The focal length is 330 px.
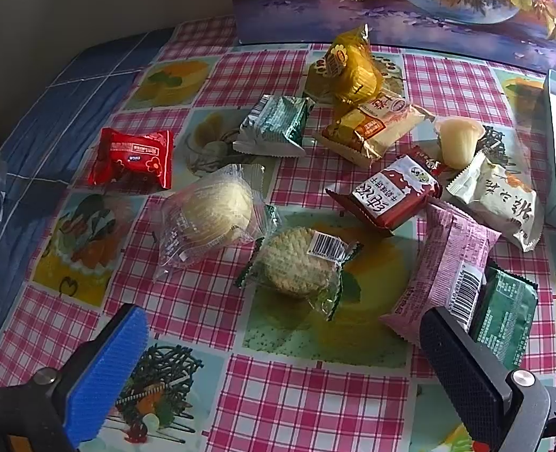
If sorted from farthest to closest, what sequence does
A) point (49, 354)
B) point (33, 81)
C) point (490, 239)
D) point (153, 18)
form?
point (33, 81) > point (153, 18) > point (49, 354) > point (490, 239)

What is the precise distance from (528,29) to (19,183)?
0.74 metres

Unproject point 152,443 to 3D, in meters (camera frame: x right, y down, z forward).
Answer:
(-0.089, 0.155, 0.183)

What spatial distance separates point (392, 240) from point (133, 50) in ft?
1.80

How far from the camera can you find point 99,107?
412 mm

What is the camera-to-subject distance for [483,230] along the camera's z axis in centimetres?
19.5

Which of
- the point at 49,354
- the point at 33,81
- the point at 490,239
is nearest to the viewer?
the point at 490,239

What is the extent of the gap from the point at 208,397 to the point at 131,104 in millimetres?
375

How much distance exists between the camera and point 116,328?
0.09 meters

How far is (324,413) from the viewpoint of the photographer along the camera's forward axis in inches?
7.28

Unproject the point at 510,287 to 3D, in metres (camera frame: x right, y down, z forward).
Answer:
(0.157, 0.044, 0.179)

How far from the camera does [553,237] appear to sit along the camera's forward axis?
0.21 m

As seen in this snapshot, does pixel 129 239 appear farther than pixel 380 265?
Yes

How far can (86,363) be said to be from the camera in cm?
7.2

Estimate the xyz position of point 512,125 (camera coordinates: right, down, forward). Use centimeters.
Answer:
(25.3, -10.6, 27.6)

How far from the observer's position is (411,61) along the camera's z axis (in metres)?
0.35

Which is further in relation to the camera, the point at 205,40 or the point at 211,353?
the point at 205,40

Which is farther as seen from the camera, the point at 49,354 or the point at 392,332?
the point at 49,354

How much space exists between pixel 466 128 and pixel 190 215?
0.24 metres

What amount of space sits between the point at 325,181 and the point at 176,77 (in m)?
0.28

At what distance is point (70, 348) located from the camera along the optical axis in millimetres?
231

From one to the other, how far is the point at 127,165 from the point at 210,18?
0.38 meters

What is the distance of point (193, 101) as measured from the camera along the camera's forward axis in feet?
1.20
